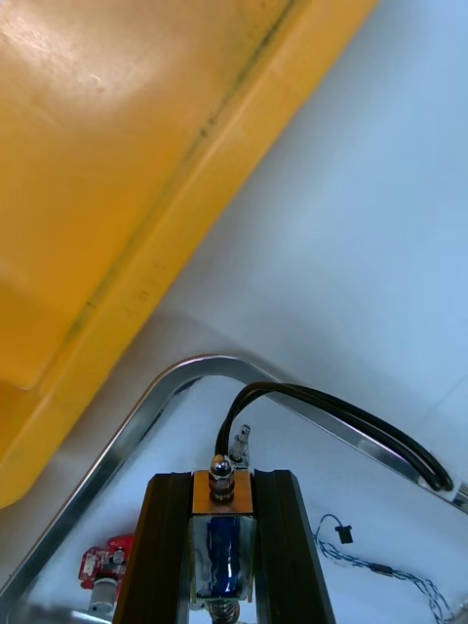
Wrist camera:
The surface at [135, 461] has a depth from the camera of 0.238 meters.
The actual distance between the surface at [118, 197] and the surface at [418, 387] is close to 0.218 meters.
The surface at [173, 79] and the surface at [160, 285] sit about 0.102 meters from each other.
